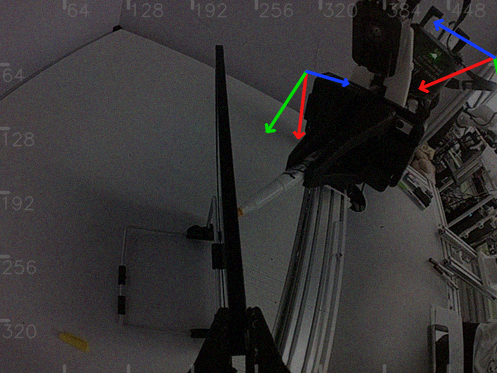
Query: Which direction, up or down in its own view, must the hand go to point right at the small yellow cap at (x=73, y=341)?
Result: down
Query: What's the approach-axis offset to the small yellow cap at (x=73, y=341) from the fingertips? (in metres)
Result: 0.076
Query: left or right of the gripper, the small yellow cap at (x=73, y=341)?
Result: left
